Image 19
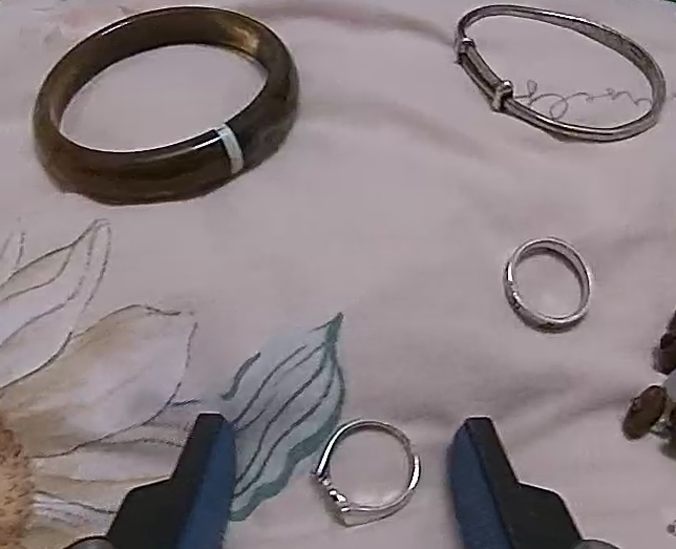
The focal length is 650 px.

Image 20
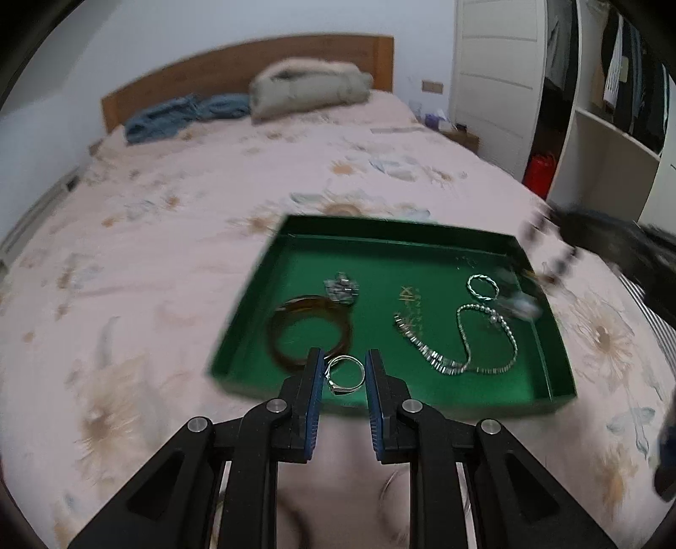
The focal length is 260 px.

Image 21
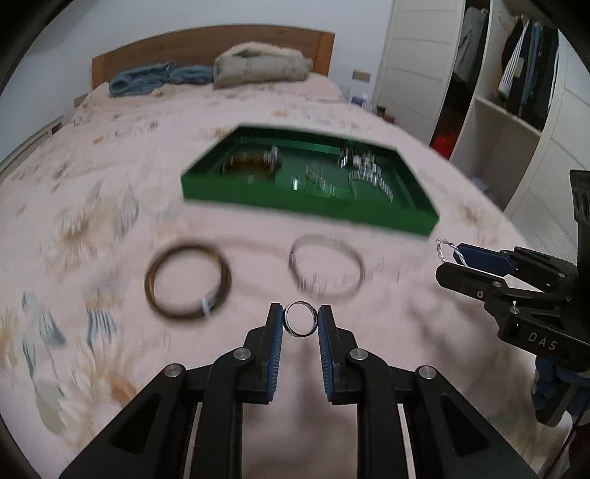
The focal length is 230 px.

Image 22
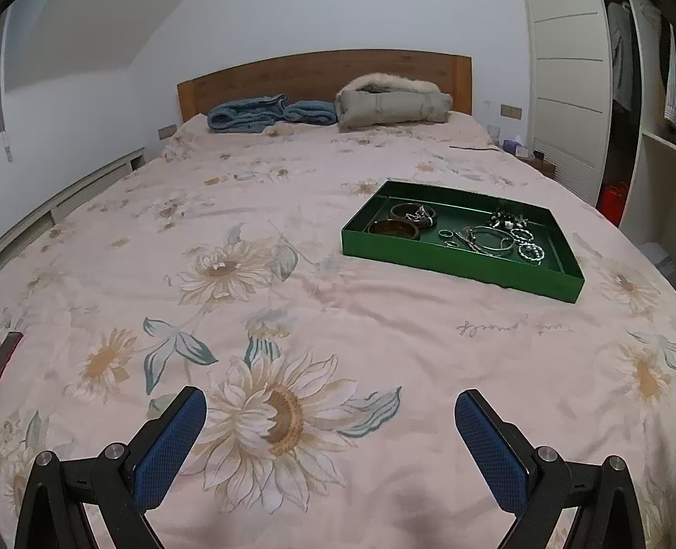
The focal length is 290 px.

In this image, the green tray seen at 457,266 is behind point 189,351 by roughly 7 cm.
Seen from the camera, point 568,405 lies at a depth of 17 cm.
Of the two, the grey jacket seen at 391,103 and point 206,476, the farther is the grey jacket seen at 391,103.
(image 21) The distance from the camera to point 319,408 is 12 cm.
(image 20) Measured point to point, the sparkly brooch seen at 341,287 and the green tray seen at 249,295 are 9 cm apart.
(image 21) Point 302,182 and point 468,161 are 148 cm apart.
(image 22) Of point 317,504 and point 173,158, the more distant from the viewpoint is point 173,158.
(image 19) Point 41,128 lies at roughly 16 cm from the camera.
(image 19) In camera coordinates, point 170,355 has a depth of 12 cm.
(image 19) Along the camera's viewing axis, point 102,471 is 11 cm out.
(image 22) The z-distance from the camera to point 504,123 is 156 cm.
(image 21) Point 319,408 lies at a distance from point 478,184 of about 173 cm.
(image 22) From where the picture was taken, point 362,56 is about 140 cm away.
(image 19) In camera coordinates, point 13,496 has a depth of 10 cm.
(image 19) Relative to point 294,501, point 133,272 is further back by 3 cm.
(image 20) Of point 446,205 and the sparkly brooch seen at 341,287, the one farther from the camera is point 446,205.
